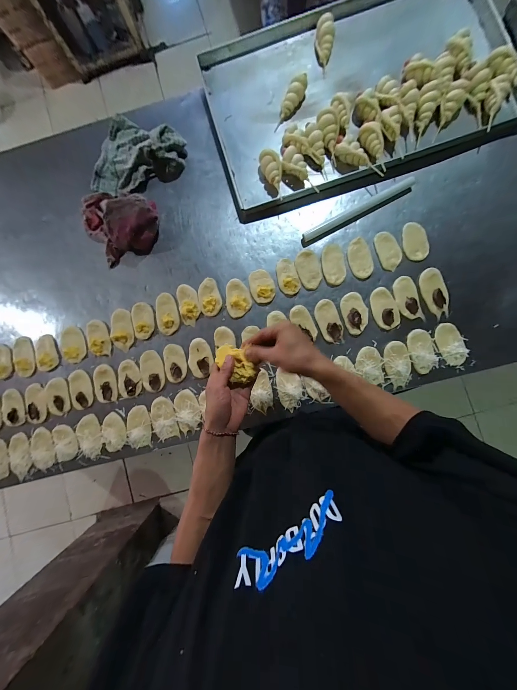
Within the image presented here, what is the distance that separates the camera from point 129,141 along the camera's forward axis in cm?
60.0

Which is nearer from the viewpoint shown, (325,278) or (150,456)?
(325,278)

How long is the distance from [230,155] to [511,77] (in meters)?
0.659

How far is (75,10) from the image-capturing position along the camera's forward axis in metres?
1.365

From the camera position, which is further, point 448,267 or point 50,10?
point 50,10

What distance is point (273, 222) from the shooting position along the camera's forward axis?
23.68 inches

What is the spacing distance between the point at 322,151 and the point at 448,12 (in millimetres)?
485

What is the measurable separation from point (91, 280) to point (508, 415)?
6.683ft

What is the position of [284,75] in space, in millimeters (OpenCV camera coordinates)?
(67, -701, 621)

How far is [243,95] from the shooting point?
628mm

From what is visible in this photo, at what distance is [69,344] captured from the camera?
59.3 centimetres

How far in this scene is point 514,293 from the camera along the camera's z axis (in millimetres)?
533

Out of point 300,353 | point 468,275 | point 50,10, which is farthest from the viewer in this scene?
point 50,10

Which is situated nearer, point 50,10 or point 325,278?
point 325,278

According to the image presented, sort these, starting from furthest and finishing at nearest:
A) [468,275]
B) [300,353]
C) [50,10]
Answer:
1. [50,10]
2. [468,275]
3. [300,353]

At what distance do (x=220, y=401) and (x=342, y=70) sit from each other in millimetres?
876

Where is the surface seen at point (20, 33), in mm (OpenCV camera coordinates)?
(-1399, -1828, 1400)

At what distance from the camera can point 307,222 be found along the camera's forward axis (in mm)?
600

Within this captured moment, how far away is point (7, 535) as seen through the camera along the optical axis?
1.480m

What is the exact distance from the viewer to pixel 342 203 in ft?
1.954

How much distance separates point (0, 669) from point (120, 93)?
2837 mm

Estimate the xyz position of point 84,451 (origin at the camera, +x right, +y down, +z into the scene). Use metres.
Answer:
(-0.417, 0.255, 0.572)

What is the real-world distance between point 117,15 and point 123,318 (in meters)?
2.166
